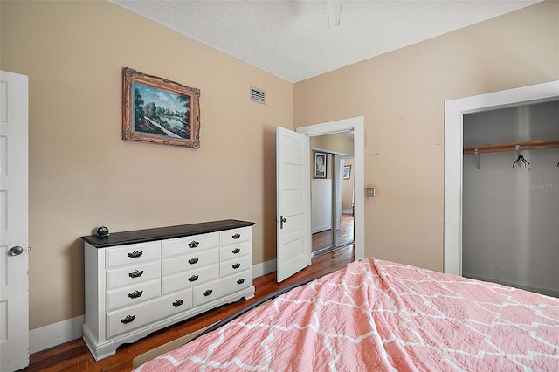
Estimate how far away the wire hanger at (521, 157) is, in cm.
305.5
